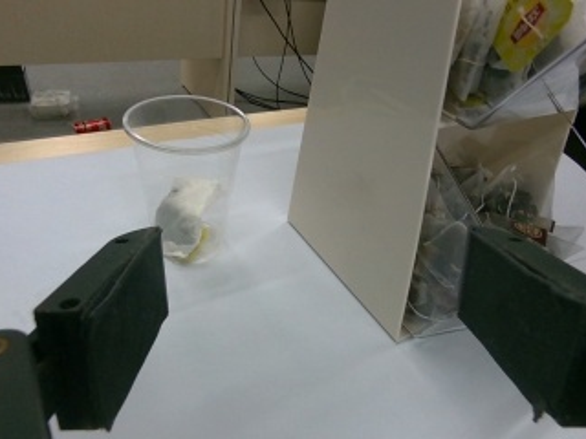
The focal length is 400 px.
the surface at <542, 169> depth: 26.7 cm
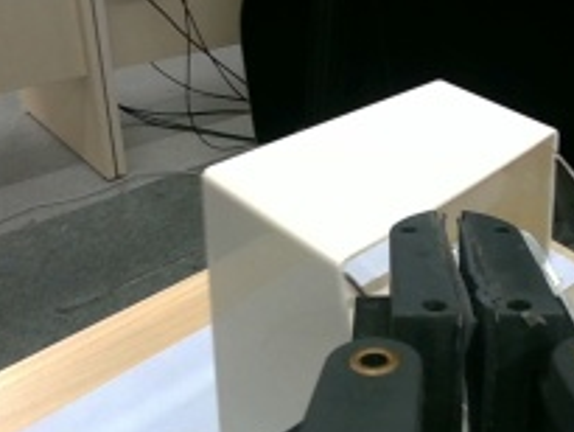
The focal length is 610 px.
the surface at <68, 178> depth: 184.8 cm
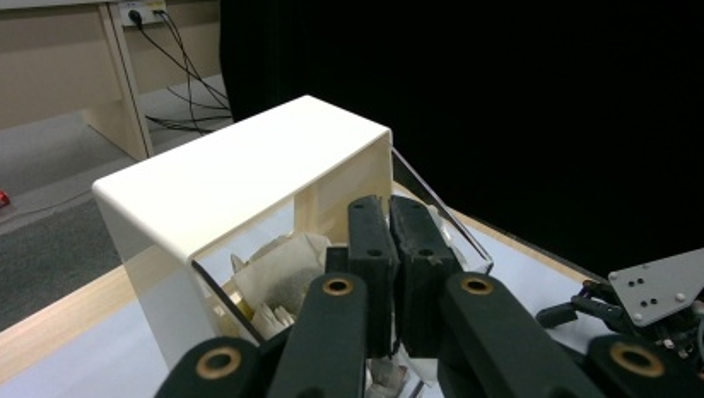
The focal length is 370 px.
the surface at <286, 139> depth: 19.5 cm
